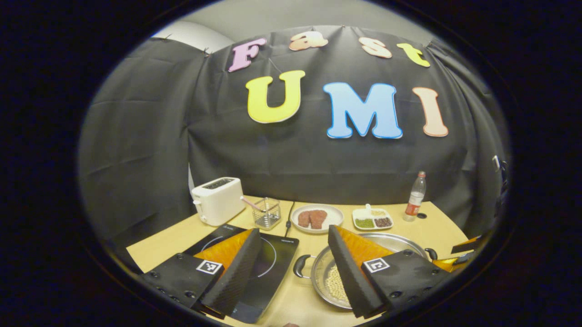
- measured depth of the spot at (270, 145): 743 millimeters
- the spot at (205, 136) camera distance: 832 millimeters
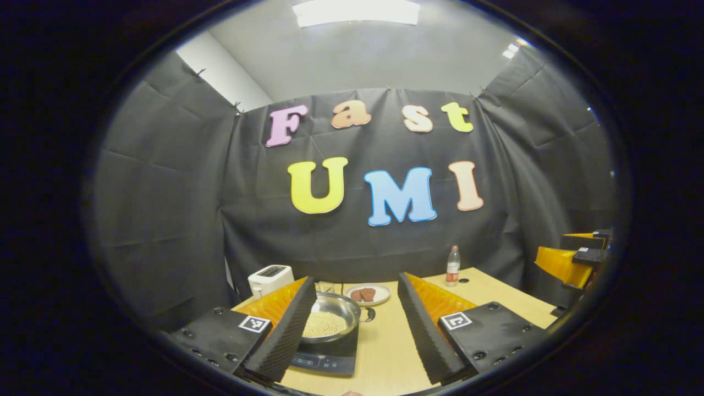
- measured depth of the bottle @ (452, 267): 669 millimeters
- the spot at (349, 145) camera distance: 997 millimeters
